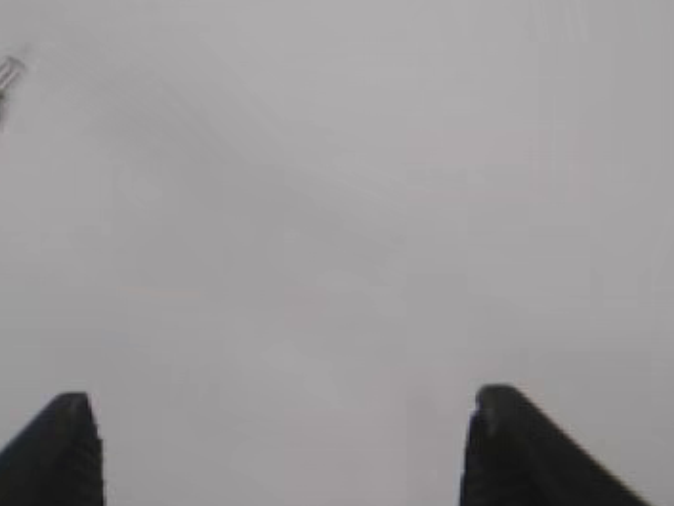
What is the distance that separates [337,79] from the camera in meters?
0.329

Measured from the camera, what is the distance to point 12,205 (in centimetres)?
31.6

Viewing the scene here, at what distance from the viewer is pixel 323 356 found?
338 millimetres

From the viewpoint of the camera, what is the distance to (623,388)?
1.175ft

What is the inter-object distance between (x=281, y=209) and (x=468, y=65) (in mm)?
84

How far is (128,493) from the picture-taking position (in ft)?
1.091

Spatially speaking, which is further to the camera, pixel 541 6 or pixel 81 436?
pixel 541 6

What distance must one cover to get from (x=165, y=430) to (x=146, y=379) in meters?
0.020

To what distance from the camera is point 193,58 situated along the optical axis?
0.320 metres

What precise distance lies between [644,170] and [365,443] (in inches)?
5.62

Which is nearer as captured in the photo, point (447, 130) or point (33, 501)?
point (33, 501)

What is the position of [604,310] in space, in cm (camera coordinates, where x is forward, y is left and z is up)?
(35.4, -9.8, -2.1)

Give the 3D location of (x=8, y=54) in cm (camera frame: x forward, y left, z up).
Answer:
(31.0, 11.1, 6.7)

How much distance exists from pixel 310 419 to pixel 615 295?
0.399ft

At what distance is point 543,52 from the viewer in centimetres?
33.9

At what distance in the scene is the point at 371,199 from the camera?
13.20 inches

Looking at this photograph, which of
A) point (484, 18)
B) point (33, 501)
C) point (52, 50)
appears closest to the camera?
point (33, 501)

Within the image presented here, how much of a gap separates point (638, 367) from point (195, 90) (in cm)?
19.2

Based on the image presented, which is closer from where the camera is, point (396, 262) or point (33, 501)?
point (33, 501)

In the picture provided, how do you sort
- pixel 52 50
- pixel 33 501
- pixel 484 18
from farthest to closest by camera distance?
pixel 484 18 → pixel 52 50 → pixel 33 501

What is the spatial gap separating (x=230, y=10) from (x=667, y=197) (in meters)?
0.173

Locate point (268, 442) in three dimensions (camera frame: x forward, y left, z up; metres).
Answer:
(0.339, 0.025, -0.068)

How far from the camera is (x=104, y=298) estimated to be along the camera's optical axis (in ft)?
1.062
